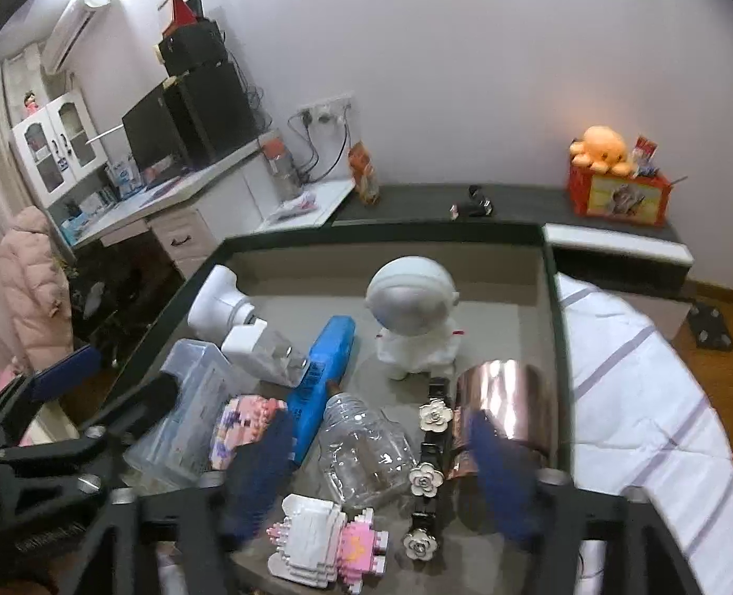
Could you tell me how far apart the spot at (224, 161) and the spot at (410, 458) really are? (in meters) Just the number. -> 1.127
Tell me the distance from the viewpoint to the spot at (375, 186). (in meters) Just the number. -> 1.120
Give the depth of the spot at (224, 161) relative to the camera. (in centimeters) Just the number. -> 97.8
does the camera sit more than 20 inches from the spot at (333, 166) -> Yes.
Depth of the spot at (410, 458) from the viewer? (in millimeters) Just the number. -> 140
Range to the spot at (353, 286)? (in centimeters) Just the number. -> 27.5
